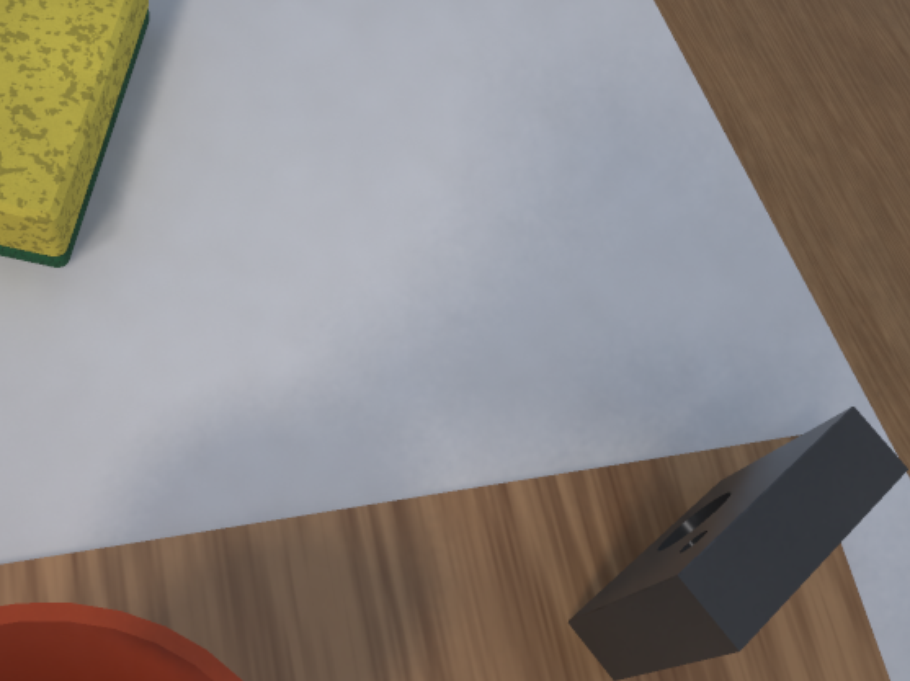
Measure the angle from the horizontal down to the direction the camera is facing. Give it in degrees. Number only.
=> 61
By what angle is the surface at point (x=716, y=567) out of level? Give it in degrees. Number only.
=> 0
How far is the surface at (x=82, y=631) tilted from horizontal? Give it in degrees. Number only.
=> 82
